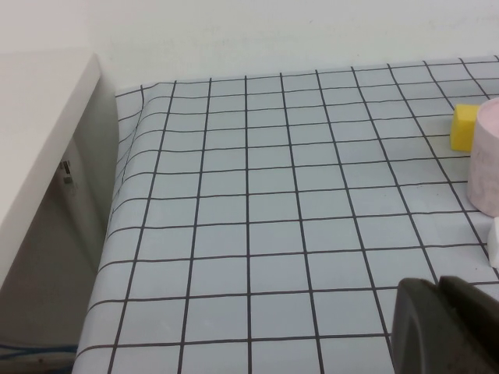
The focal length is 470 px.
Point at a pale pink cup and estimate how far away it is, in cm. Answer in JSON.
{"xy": [484, 164], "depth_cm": 41.8}
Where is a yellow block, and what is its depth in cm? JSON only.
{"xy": [465, 113], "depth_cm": 52.4}
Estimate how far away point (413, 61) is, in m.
0.721
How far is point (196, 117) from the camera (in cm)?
63.5
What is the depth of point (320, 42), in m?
0.700
